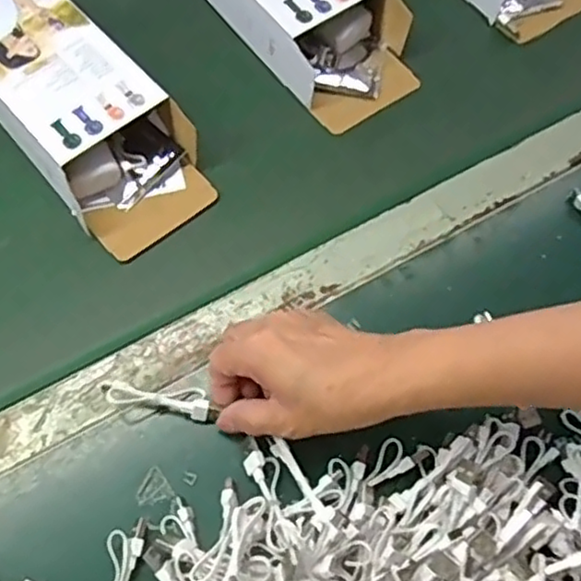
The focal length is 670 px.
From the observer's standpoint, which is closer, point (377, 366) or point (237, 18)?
point (377, 366)

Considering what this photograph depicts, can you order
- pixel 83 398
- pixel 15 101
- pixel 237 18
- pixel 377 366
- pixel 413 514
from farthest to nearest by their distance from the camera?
pixel 237 18, pixel 15 101, pixel 83 398, pixel 413 514, pixel 377 366

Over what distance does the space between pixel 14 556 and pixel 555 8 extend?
60.7cm

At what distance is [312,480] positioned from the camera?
398 mm

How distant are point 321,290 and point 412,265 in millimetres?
70

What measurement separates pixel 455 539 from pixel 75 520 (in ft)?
0.739

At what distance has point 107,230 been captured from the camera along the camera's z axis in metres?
0.502

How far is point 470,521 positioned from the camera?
382 mm

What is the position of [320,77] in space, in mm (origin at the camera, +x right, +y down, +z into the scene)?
(24, -177, 567)

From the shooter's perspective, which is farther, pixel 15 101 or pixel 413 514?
pixel 15 101

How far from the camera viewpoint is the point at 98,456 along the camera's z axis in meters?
0.417

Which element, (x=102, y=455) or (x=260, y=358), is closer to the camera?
(x=260, y=358)

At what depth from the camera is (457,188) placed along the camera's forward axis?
517 mm

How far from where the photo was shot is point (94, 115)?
0.489 metres

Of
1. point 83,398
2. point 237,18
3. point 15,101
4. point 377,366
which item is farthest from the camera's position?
point 237,18

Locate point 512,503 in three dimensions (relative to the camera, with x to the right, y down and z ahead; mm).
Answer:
(131, 127, 399)

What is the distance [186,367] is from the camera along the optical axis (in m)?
0.451

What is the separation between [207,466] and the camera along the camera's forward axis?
1.371 ft

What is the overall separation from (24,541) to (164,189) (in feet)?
0.890

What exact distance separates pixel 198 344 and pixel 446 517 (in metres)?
0.195

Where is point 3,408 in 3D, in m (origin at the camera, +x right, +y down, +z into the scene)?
(-0.189, 0.077, 0.428)

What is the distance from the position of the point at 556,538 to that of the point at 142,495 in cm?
24.7

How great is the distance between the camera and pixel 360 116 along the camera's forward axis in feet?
1.810
